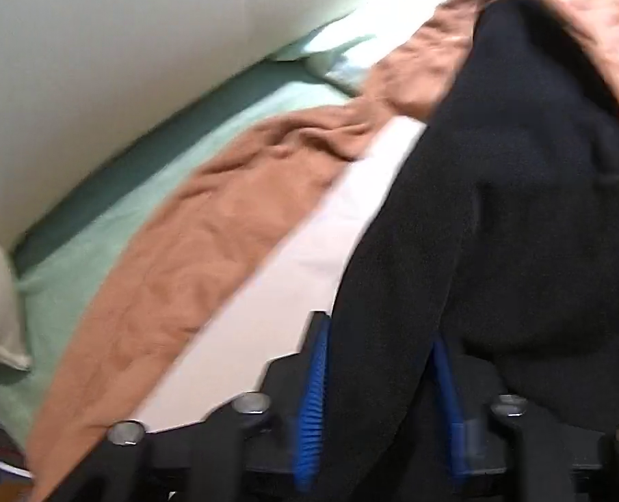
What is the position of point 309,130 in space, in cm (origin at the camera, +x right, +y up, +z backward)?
(-0.1, 10.4, -35.7)

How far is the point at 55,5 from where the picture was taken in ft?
0.593

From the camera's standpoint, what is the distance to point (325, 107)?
0.368m

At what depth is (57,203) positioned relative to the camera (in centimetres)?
30.2

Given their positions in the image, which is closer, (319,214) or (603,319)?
(603,319)

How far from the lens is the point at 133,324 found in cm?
26.8

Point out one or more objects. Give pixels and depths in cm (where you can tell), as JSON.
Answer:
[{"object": "brown blanket", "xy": [211, 247], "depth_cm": 30.0}, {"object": "black garment", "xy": [548, 219]}, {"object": "pale green sheet", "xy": [115, 231], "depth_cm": 31.5}]

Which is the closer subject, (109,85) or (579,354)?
(579,354)

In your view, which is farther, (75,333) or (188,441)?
(75,333)

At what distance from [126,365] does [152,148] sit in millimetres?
195

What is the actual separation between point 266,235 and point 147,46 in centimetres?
16.4

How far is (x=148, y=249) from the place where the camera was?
298 mm

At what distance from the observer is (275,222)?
313mm

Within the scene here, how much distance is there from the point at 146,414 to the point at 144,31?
249 mm

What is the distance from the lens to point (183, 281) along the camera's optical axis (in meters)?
0.284

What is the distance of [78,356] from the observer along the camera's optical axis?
0.255 meters

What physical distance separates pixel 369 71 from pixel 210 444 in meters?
0.374

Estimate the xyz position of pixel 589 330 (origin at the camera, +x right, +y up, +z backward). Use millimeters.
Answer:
(96, -30, -122)
